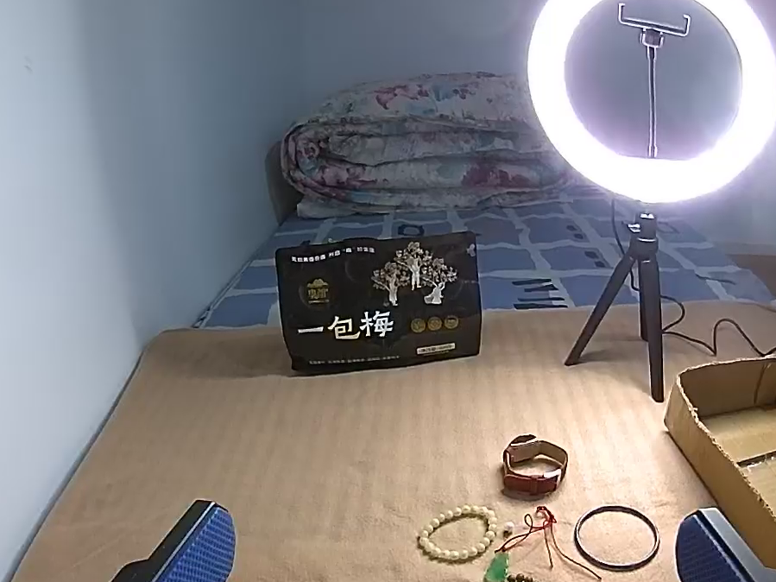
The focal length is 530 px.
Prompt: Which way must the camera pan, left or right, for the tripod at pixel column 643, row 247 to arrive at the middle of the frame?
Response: Right

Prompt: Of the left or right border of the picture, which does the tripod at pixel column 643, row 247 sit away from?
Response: Left

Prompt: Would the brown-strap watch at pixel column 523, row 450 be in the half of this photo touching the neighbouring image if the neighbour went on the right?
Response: Yes

